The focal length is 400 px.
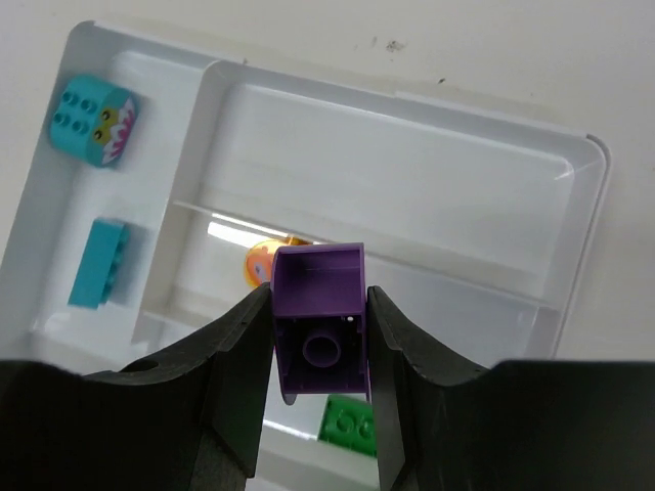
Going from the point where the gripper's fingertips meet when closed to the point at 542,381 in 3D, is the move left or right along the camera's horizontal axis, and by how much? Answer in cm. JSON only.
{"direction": "right", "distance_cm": 2.3}

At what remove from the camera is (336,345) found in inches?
5.34

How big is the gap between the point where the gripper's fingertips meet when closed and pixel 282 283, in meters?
0.02

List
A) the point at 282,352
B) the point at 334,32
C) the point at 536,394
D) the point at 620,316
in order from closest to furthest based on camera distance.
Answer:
the point at 536,394 → the point at 282,352 → the point at 620,316 → the point at 334,32

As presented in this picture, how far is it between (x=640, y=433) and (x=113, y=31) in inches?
13.56

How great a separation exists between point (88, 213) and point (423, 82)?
27.8 centimetres

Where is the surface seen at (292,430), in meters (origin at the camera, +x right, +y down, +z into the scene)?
(-0.032, 0.136, 0.290)

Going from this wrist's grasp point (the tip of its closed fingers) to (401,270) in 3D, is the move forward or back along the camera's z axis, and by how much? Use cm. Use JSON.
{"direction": "forward", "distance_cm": 13.4}

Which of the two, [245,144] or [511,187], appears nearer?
[511,187]

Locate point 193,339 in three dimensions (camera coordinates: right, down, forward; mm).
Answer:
(-33, 22, 93)

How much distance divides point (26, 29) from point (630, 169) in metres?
0.48

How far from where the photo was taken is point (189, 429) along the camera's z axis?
0.06 m

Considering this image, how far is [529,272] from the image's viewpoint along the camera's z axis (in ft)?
0.89

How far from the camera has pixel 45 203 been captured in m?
0.30

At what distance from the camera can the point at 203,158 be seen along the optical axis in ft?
0.98

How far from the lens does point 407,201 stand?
283mm

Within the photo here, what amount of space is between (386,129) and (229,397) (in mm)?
240

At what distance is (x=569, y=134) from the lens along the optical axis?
0.24 meters

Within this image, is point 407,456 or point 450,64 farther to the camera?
point 450,64

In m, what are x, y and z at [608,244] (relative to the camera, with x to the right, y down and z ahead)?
(0.183, 0.002, 0.268)

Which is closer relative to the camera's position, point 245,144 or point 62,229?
point 245,144

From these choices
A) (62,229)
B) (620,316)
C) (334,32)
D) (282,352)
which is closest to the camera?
(282,352)

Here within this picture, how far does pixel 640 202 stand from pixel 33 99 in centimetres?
46.8

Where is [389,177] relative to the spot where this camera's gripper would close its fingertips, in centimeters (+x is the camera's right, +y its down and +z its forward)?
(4.3, -6.5, 13.6)

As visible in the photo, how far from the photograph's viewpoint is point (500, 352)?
27.2 centimetres

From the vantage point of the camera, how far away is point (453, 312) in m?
0.28

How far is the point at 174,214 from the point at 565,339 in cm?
28.3
